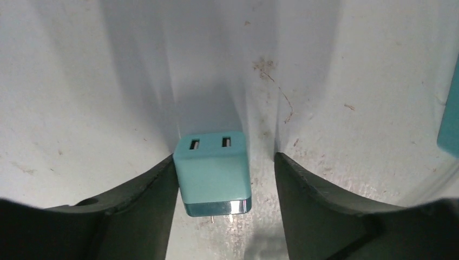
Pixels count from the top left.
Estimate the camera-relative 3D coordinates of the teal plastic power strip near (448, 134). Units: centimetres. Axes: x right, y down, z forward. (13.2, 0.2, 14.0)
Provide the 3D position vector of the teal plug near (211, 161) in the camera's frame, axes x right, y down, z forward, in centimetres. (-1.0, 1.6, 12.0)
